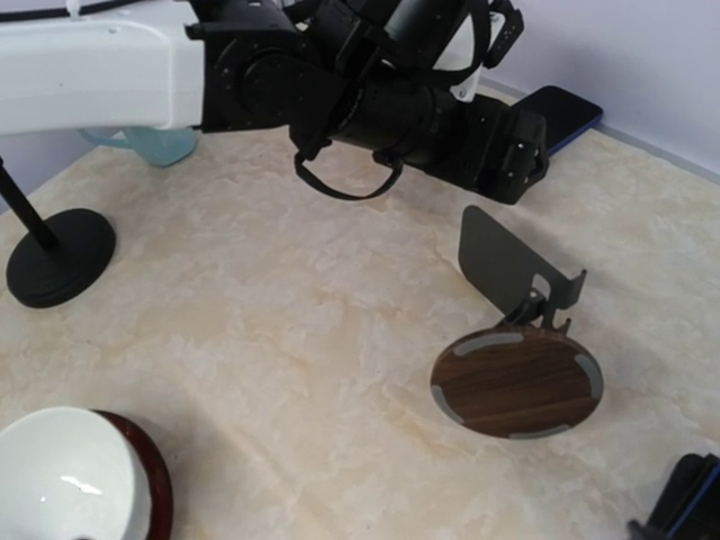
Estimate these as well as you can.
What is the distance between point [448, 45] and point [233, 475], measured point to point?
Options: 0.293 m | 0.126 m | 0.192 m
-> 0.293 m
Depth of point [584, 151] from the viewer?
Options: 0.485 m | 0.291 m
-> 0.485 m
Which is at less depth: point [376, 363] or point [448, 45]?
Options: point [448, 45] | point [376, 363]
-> point [448, 45]
Has point [213, 100] got more than 0.2 m of space between it and the camera?
Options: No | Yes
-> Yes
Could you work out the distance between point [156, 474] and point [584, 151]?
Options: 0.851 m | 0.428 m
-> 0.428 m
What distance separates point [376, 363] from point [522, 469]?
Options: 0.211 m | 0.665 m | 0.119 m | 0.375 m
-> 0.119 m
Is it more than 0.6 m from the camera to point [233, 475]?
Options: Yes | No
-> No
So how far away from us is point [522, 469] in this picture?
Options: 0.322 m | 0.543 m
-> 0.322 m
